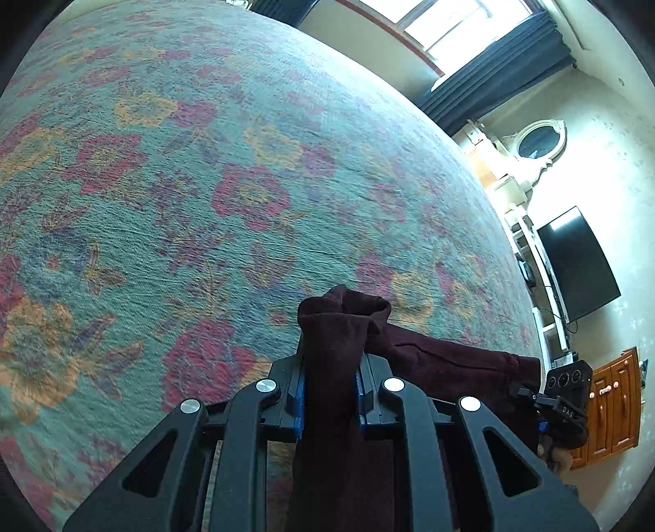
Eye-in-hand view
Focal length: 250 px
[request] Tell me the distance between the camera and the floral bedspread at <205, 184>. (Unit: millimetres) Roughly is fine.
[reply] about 165 mm
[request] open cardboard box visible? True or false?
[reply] false
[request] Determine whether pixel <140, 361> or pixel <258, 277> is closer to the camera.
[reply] pixel <140, 361>
